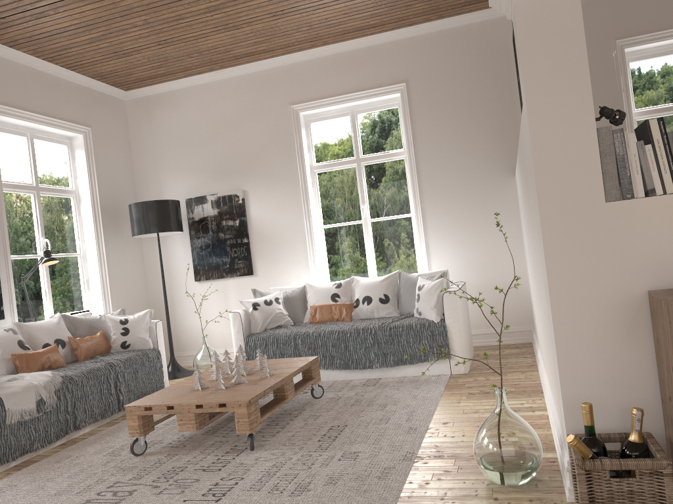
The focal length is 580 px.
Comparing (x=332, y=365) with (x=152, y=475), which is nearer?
(x=152, y=475)

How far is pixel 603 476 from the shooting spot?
71.9 inches

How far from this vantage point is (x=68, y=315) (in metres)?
4.73

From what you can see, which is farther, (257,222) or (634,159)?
(257,222)

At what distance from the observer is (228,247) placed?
6.19 meters

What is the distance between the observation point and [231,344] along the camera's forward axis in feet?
20.5

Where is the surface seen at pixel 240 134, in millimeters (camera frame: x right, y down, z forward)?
(-1017, -1239, 6154)

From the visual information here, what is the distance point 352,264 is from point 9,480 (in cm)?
366

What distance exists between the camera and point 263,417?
3228 mm

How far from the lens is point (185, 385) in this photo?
3690 mm

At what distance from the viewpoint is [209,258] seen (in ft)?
20.5

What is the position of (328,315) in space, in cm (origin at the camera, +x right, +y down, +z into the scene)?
(-7, 55, 502)

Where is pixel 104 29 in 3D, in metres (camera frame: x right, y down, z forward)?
(-1.91, -1.84, 4.80)

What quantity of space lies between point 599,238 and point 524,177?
1.16 m

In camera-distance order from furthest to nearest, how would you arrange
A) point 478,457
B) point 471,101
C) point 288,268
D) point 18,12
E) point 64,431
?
point 288,268
point 471,101
point 18,12
point 64,431
point 478,457

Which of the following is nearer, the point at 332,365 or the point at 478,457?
the point at 478,457

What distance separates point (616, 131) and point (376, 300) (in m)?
3.07

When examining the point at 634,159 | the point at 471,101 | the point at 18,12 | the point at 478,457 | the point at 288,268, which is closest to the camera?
the point at 634,159

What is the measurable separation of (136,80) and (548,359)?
508 cm

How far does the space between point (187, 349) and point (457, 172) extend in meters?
3.44

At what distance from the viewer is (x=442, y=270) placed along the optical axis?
16.7 feet

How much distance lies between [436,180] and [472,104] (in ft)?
2.57

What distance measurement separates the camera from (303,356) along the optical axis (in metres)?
4.76
